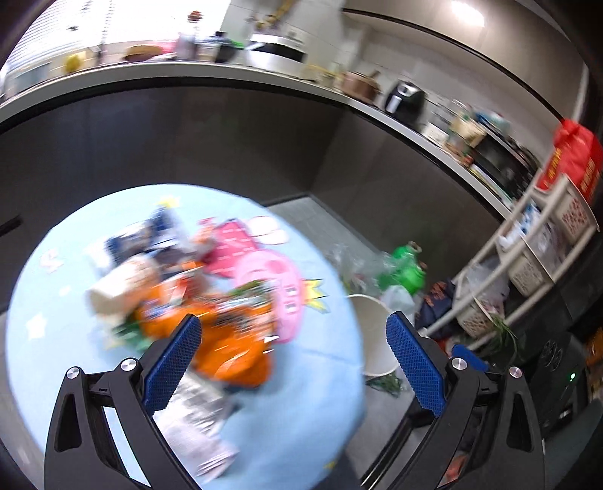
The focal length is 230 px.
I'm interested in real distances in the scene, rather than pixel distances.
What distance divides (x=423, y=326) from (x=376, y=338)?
0.531m

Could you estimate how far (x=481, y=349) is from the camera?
25.77 inches

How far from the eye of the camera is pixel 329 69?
145.0 cm

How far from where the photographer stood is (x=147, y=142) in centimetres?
61.9

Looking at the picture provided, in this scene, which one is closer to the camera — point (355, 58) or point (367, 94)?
point (367, 94)

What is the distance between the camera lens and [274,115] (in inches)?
36.97

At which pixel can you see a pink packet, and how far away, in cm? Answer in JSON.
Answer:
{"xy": [230, 245], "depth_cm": 36.5}

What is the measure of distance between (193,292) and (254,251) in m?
0.155

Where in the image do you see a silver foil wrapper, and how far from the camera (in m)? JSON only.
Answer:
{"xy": [192, 411], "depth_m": 0.185}

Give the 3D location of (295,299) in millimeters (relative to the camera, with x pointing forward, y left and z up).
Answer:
(335, 0, -66)

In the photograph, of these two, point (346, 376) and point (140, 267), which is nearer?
point (140, 267)

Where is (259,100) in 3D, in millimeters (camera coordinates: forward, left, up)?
(821, 152, 650)

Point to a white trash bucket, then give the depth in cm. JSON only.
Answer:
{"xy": [373, 339], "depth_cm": 54.7}

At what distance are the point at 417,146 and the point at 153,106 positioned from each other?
124.3 centimetres

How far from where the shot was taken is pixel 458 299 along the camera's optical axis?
760 millimetres

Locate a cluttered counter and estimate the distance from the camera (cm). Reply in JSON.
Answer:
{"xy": [226, 75], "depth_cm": 63.1}

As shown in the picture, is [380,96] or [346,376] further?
[380,96]

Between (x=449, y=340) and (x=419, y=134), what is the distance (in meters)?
1.095

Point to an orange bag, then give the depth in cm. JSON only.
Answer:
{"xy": [230, 347], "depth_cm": 19.4}

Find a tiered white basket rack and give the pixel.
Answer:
[528,256]

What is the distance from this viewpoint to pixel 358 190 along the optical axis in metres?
1.410

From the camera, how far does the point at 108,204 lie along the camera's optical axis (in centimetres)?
32.6

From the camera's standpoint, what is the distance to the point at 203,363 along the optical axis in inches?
7.13
